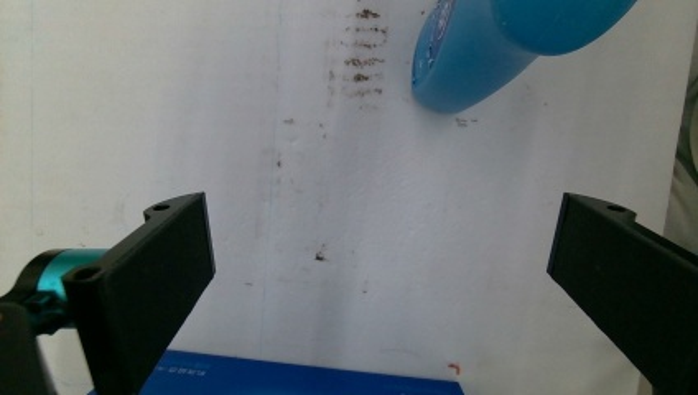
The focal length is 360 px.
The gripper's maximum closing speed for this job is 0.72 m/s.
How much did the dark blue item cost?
Can't tell from the photo.
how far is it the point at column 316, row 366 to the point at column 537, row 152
0.23 m
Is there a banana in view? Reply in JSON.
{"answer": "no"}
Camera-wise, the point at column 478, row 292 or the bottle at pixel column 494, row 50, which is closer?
the bottle at pixel column 494, row 50
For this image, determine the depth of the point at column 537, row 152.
0.26 m
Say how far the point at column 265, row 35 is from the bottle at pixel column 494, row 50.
0.18 m
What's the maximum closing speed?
The maximum closing speed is 0.72 m/s.
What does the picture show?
Two black gripper fingers are over a stained white surface, with a light blue plastic object at the top and a dark blue item at the bottom.
